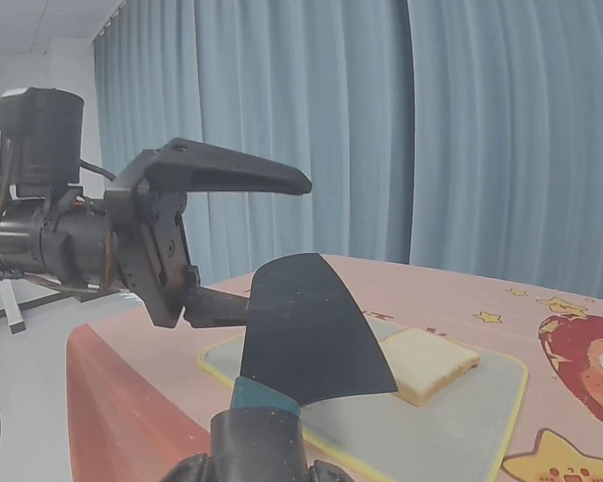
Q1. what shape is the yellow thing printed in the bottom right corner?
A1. a star

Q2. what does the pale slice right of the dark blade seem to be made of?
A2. bread

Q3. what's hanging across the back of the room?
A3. long blue curtains

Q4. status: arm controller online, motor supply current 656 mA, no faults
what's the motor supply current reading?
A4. the motor supply current is 656 mA.

Q5. Not the pixel distance, the real one: how far is the grey cutting board seen at (459, 436) from the black-bladed knife seen at (315, 330)?
A5. About 13 cm

